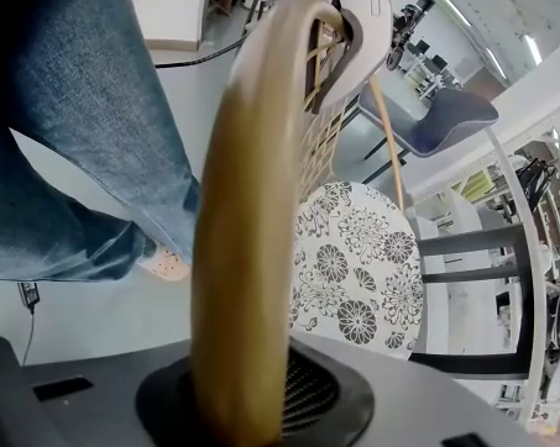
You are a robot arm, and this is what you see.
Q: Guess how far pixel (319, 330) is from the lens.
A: 0.286 m
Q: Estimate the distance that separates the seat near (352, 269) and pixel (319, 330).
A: 0.144 m
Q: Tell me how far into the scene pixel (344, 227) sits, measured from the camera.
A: 0.379 m
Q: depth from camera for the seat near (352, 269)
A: 0.367 m
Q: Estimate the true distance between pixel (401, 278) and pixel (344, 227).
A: 0.199 m
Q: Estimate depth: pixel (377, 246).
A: 0.403 m
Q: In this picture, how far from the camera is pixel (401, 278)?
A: 0.399 m
